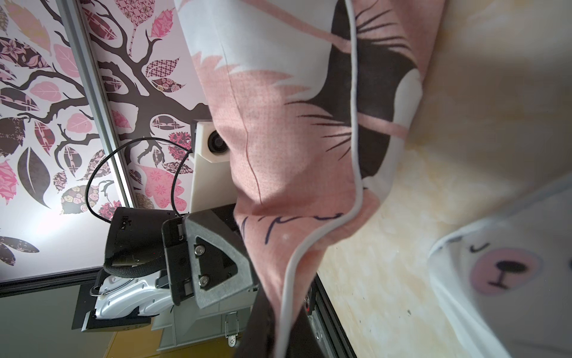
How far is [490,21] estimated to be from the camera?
0.324ft

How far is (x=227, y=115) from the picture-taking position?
0.338 feet

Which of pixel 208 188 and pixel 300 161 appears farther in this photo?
pixel 208 188

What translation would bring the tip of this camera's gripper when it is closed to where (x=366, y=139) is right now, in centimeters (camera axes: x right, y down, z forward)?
(4.1, -6.7, 0.4)

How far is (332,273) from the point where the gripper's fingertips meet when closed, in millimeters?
214

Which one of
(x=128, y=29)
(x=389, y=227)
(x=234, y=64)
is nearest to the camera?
(x=234, y=64)

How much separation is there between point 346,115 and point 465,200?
0.279ft

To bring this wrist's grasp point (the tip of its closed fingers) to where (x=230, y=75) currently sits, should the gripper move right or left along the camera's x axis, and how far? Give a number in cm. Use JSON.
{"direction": "left", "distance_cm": 2.5}

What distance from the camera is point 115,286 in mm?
327

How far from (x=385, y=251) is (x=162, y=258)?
0.730 ft

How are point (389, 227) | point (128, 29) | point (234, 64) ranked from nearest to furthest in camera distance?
point (234, 64) → point (389, 227) → point (128, 29)

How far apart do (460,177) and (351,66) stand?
88 mm

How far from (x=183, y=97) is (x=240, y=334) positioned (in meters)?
1.206

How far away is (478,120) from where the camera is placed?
0.350 feet

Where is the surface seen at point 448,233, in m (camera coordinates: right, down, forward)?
(0.104, 0.034, 0.125)

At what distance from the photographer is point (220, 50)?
0.316 ft

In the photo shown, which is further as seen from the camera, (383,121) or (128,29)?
(128,29)

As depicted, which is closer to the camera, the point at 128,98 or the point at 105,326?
the point at 105,326

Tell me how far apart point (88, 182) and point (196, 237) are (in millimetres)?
613

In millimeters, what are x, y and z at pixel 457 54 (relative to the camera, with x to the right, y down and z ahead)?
(100, -64, 114)

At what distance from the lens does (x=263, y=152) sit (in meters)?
0.100

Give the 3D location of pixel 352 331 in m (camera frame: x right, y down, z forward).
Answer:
(0.084, 0.172, 0.237)

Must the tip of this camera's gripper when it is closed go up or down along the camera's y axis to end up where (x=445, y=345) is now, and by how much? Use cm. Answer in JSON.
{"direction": "down", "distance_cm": 5.2}

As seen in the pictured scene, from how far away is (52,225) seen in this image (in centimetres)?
56.6

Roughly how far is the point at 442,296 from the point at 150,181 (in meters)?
0.683

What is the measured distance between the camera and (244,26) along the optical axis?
0.296 ft

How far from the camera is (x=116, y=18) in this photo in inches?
17.96
